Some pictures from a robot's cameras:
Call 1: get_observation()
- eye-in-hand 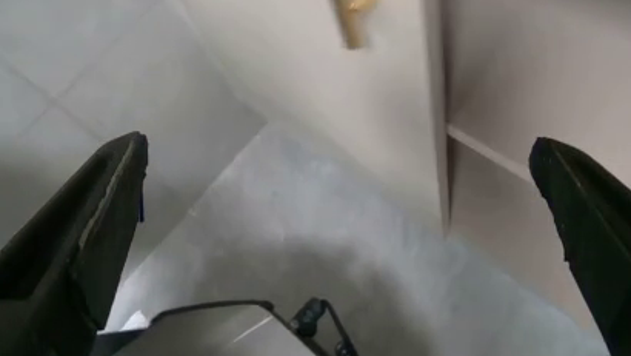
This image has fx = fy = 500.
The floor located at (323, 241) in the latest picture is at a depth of 88 centimetres.
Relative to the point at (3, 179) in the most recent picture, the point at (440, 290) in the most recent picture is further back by 14 centimetres.
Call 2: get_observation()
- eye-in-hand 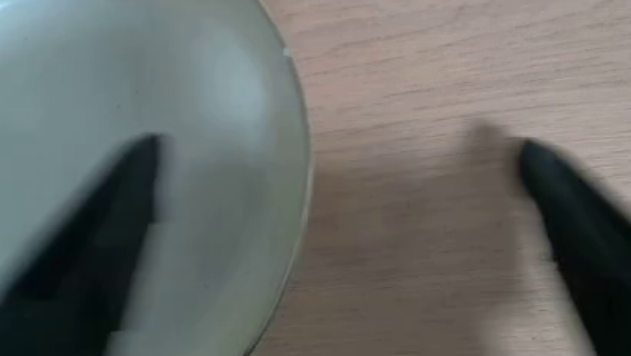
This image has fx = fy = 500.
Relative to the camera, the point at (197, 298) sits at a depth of 14 centimetres.
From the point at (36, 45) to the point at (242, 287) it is 11 centimetres.
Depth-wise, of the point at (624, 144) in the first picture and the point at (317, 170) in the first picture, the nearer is the point at (624, 144) in the first picture.
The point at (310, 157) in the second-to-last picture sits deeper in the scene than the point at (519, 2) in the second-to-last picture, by 46 centimetres.
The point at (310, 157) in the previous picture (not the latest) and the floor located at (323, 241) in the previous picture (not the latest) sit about 16 centimetres from each other.
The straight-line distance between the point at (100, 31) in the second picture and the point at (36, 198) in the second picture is 6 centimetres.
